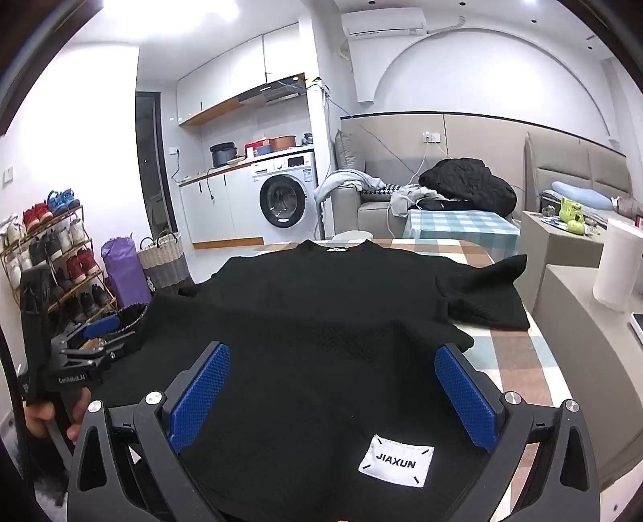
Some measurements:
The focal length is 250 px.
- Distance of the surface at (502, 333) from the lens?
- 290 millimetres.
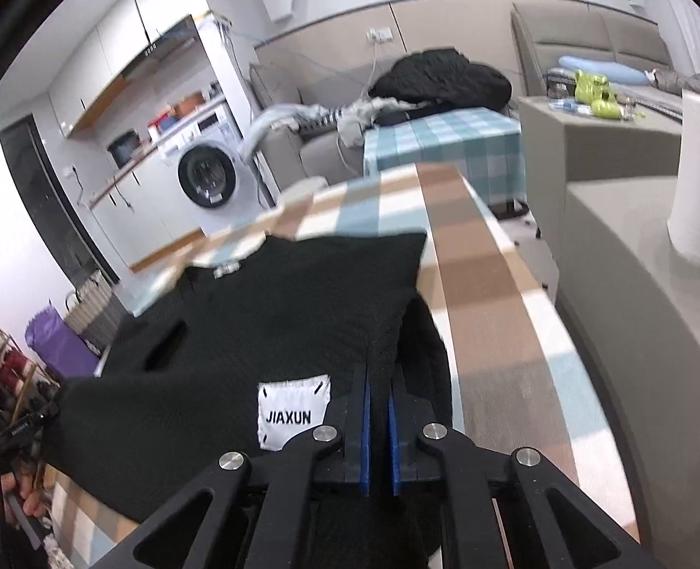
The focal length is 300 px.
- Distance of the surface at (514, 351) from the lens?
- 195 millimetres.
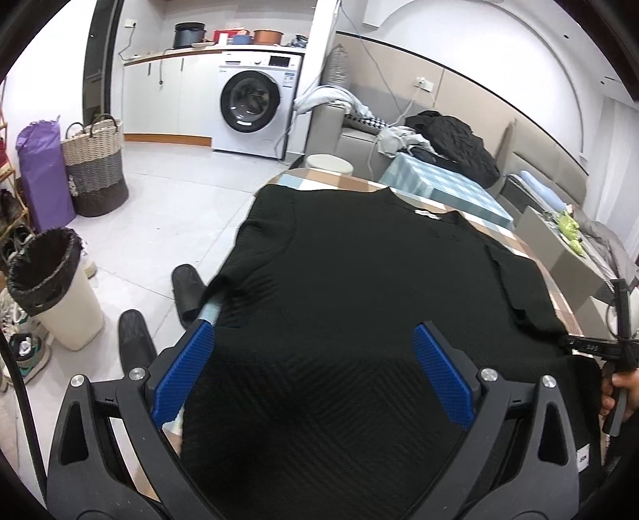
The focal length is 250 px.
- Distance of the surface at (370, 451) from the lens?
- 147 millimetres.
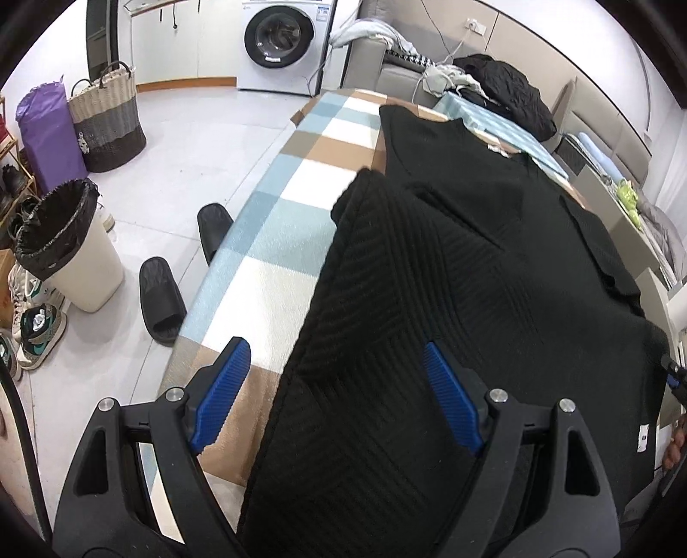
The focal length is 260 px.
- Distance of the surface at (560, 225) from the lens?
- 286 millimetres.
